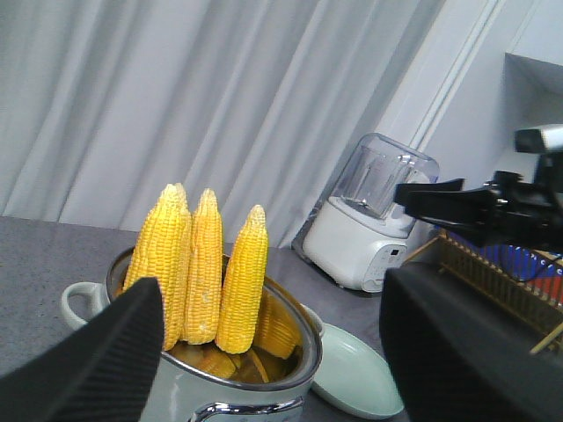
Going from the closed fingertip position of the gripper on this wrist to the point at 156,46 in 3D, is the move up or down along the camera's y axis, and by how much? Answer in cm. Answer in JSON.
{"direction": "up", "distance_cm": 26.6}

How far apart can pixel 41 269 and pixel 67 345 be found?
61.9 cm

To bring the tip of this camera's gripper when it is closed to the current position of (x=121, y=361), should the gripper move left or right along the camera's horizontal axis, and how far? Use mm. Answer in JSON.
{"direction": "left", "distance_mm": 29}

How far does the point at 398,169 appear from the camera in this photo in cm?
104.1

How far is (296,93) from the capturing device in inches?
35.53

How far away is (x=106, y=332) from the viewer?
0.085 m

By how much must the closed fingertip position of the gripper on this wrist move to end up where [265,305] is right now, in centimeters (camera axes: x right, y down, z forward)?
(-0.8, 11.1, 42.7)

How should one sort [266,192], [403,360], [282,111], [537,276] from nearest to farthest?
[403,360] → [282,111] → [266,192] → [537,276]

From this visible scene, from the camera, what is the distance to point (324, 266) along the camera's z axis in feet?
3.413

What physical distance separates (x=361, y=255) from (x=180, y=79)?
1.797ft

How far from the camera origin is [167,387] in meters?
0.353

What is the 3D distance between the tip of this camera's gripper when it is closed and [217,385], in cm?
26.9

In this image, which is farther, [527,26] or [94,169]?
[527,26]

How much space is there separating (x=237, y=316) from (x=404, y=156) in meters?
0.667

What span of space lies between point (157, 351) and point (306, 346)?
394 mm

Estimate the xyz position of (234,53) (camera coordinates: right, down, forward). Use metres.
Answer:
(-0.067, -0.252, 0.783)

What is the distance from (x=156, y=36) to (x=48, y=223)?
0.364 meters

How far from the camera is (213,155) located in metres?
0.871

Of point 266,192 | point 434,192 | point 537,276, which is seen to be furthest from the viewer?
point 537,276

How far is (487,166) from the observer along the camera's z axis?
1533 millimetres

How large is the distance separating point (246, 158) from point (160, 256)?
507mm

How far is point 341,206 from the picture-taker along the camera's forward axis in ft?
3.468

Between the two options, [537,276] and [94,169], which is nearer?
[94,169]

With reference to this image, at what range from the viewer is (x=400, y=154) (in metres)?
1.030

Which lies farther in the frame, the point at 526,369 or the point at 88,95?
the point at 88,95

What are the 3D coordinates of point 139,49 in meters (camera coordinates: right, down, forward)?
(-0.210, -0.229, 0.696)

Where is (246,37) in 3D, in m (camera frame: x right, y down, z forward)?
(-0.044, -0.279, 0.780)
